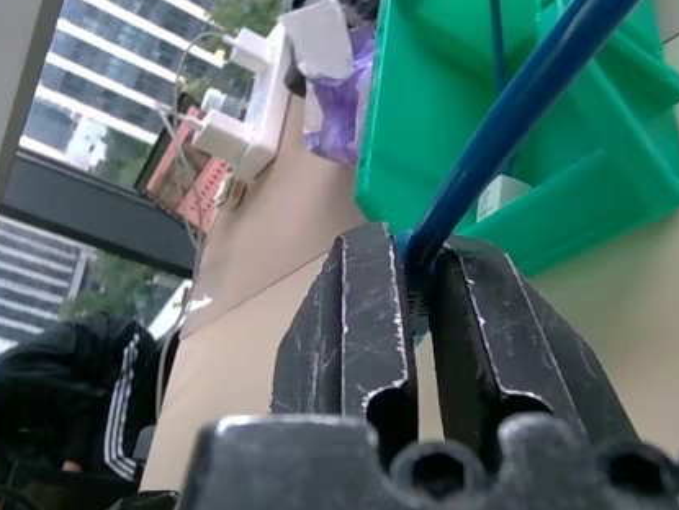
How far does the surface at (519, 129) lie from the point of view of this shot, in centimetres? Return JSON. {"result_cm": 7.0}
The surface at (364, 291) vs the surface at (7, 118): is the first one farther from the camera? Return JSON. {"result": false}
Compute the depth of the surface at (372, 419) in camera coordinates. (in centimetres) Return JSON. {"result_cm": 6.1}
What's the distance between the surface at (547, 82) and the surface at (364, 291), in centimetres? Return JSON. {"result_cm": 3.1}
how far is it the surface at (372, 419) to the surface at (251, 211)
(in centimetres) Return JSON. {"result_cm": 61.7}
